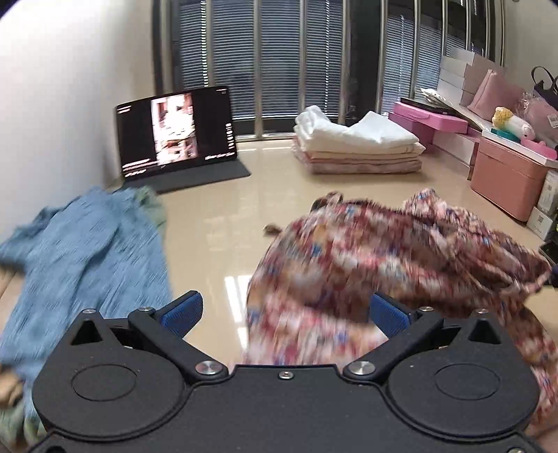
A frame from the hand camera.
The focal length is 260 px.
Say the depth of point x=308, y=89. (Unit: cm) Leave out the unit.
Answer: 71.2
Say the depth of point x=228, y=56. (Unit: cm) Leave out the unit.
Answer: 62.1
Say the depth of point x=479, y=163. (Unit: cm) Leave out the unit.
Answer: 45.9
Say the depth of point x=474, y=83. (Unit: cm) Leave out the unit.
Answer: 53.0
Say the depth of point x=139, y=33. (Unit: cm) Leave out the unit.
Answer: 54.1
Say the depth of point x=100, y=133. (Unit: cm) Leave out the unit.
Answer: 46.9
For this image, determine the depth of point x=174, y=285. (Unit: cm) Leave out the unit.
Answer: 27.0
